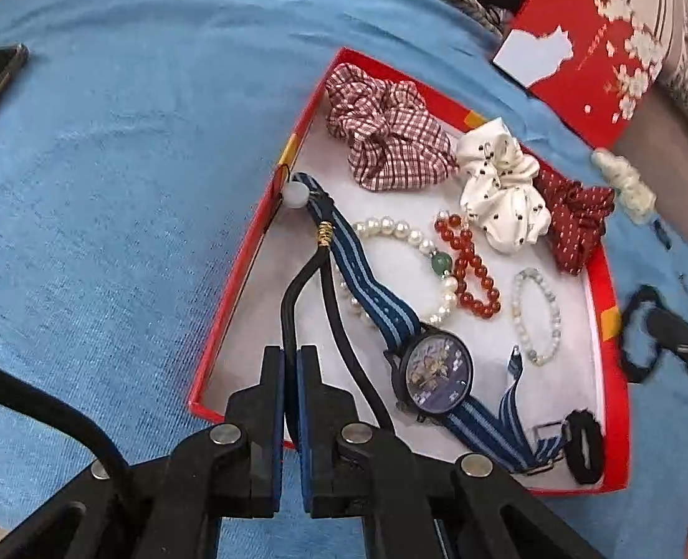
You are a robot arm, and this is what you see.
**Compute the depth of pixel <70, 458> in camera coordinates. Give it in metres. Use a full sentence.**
From the viewpoint of this photo, pixel <70, 458> is 0.109 metres away.

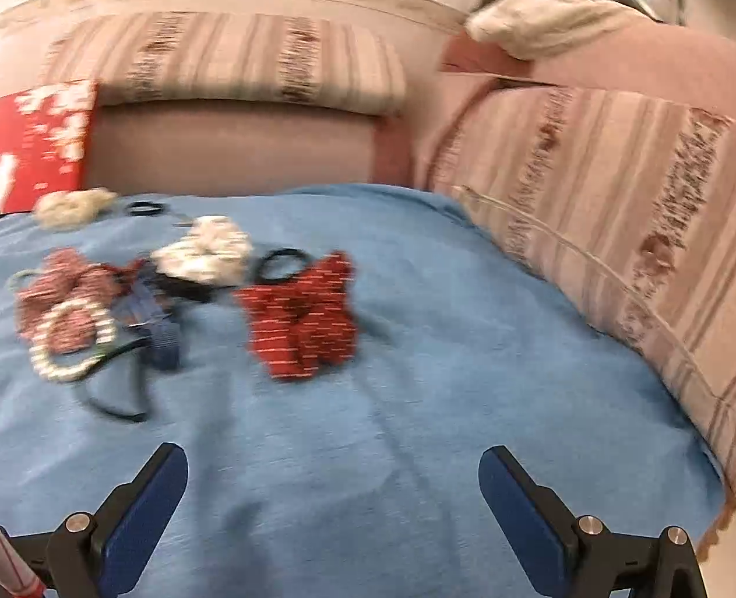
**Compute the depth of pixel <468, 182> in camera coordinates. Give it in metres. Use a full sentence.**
From the viewpoint of this photo, pixel <468, 182> is 0.626 metres away.

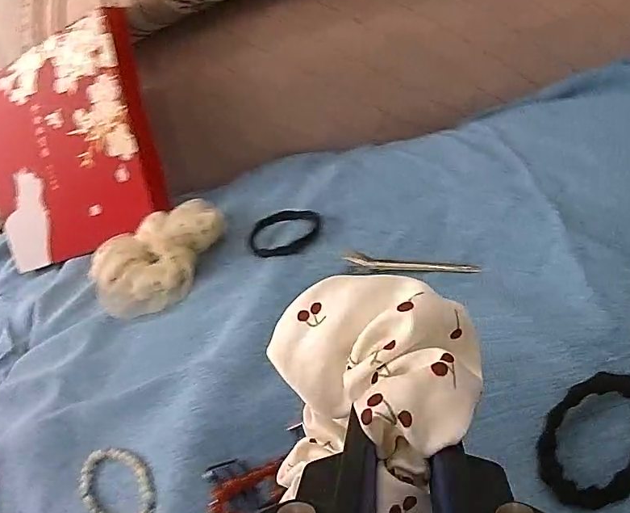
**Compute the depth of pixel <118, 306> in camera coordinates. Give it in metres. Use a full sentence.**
From the viewpoint of this photo, pixel <118, 306> is 0.372 metres away.

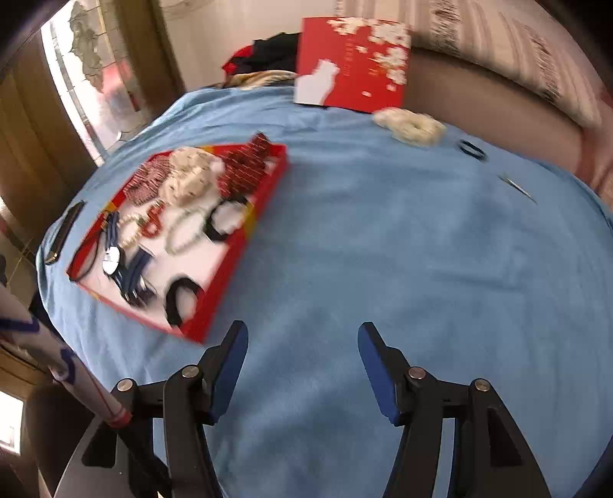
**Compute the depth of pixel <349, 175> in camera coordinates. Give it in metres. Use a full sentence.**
From the viewpoint of this photo, pixel <349, 175> is 0.273 metres away.

